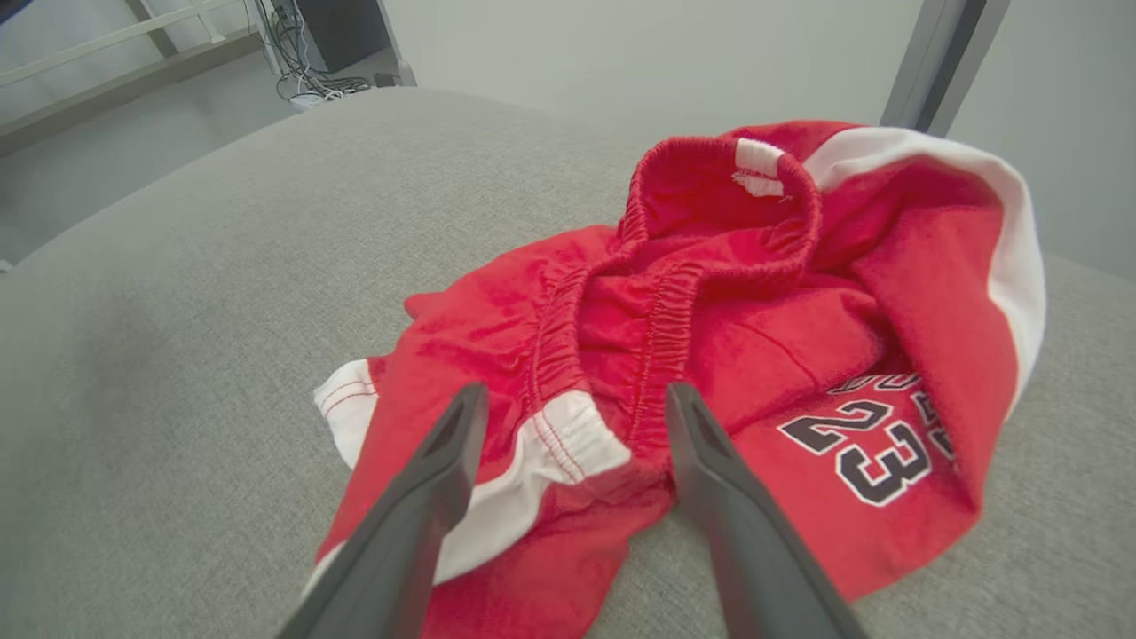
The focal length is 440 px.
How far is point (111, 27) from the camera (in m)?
1.753
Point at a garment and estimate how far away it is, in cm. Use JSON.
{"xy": [810, 278], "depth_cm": 16.4}
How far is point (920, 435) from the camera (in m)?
0.116
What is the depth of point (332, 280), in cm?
24.7
